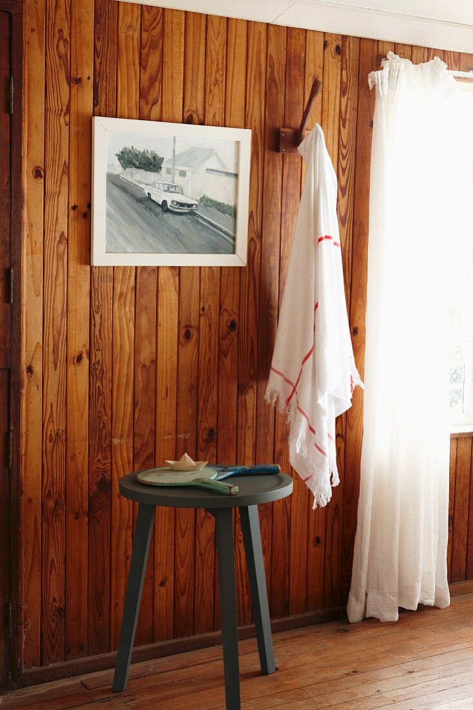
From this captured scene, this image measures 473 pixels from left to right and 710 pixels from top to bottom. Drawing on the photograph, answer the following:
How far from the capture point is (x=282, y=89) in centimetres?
268

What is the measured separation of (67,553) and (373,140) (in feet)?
5.84

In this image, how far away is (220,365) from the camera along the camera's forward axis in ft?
8.73

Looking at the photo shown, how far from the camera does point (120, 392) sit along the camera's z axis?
251 centimetres

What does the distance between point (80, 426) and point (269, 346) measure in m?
0.72

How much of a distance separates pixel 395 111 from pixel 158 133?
888 mm

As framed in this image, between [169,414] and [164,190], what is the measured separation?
74cm

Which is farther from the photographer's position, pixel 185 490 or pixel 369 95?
pixel 369 95

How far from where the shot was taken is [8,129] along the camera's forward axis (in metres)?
2.28

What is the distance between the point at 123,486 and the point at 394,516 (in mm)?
1123

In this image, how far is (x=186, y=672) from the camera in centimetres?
251

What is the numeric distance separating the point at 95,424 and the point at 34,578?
515 millimetres

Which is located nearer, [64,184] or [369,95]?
[64,184]

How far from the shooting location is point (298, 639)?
2752 mm

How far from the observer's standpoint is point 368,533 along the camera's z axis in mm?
2838

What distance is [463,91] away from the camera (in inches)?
119

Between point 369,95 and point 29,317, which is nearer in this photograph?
point 29,317

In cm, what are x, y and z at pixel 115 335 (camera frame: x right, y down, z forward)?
(-39, -6, 249)

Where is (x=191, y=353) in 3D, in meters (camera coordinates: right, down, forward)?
(-0.15, -0.01, 2.62)

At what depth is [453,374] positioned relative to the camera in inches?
126

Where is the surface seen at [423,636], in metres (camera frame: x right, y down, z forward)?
(0.68, 1.02, 2.77)
